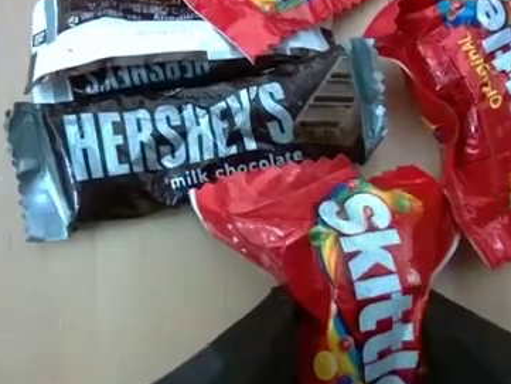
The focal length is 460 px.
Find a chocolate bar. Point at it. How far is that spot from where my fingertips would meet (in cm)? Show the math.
Where the fingertips would meet: pixel (355, 306), depth ≈ 11.0 cm
Chocolate bar: pixel (115, 152), depth ≈ 10.0 cm
Ahead = object depth - fingertip depth = 10.0 - 11.0 = -1.0 cm
Right of the fingertips ≈ -5.3 cm
Down from the fingertips ≈ -3.5 cm
Distance = sqrt(ahead^2 + right^2 + down^2) = sqrt((-1.0)^2 + (-5.3)^2 + (-3.5)^2) = 6.4 cm
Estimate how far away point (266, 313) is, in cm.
9.0
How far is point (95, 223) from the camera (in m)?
0.108
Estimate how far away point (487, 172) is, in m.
0.114
